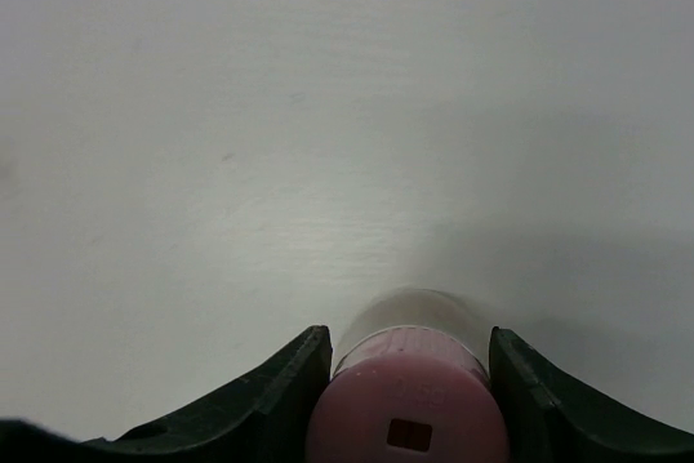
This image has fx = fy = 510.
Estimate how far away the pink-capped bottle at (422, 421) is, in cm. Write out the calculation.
Physical size ≈ 4.1 cm
Opposite edges: (310, 421), (503, 421)
Size in pixels = 503 − 310 = 193 px
Depth = focal length × physical size / size in pixels = 510 × 4.1 / 193 = 10.8 cm
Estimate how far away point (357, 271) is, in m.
0.221
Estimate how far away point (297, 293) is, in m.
0.223
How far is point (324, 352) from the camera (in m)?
0.140
